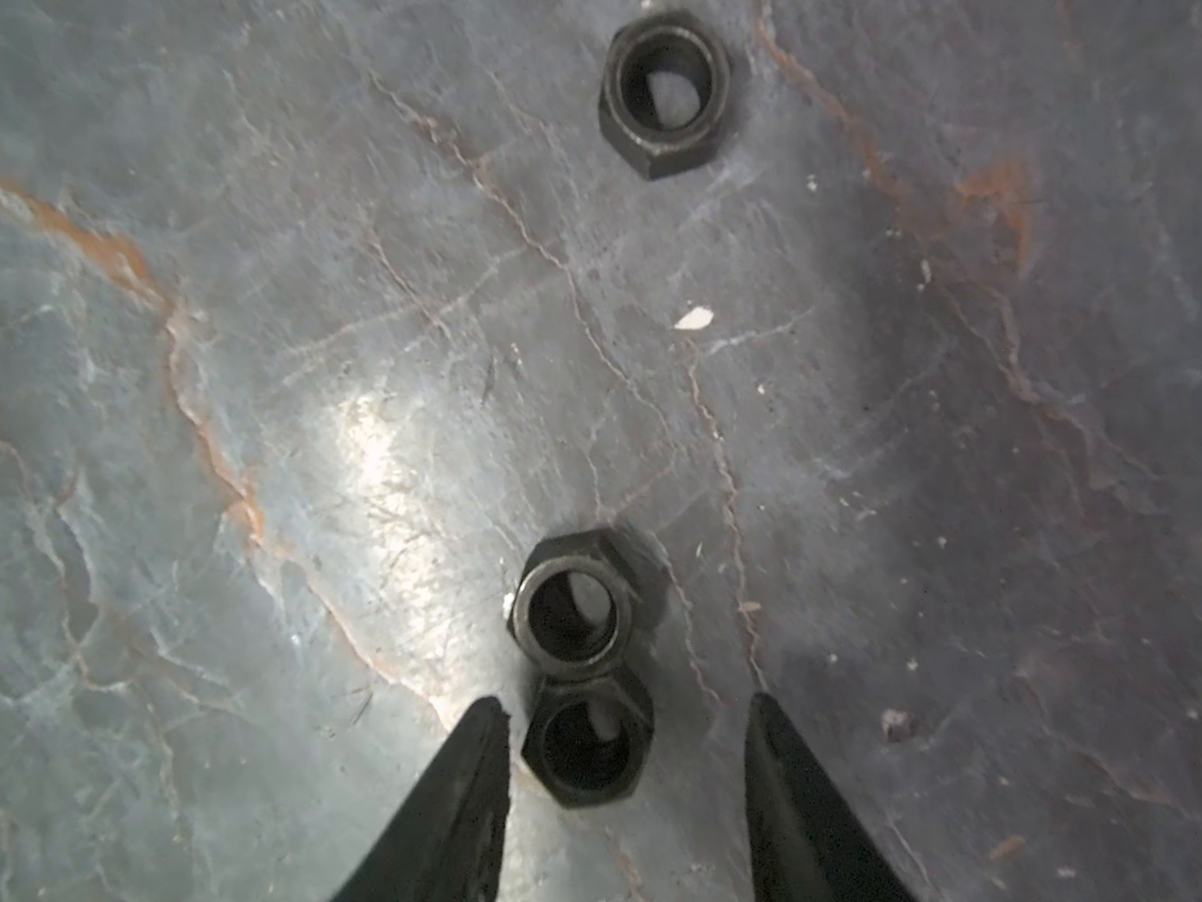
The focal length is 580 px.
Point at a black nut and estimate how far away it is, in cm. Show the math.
Position in the image: (666, 43)
Edge pixels: (600, 91), (728, 99)
Span in the image = √((728 - 600)² + (99 - 91)²) = 128 px
True span ≈ 2.1 cm
Depth = focal length · true span / span in the image = 580 · 2.1 / 128 = 9.5 cm
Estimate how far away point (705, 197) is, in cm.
10.6
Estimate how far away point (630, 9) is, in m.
0.105
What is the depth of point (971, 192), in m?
0.105
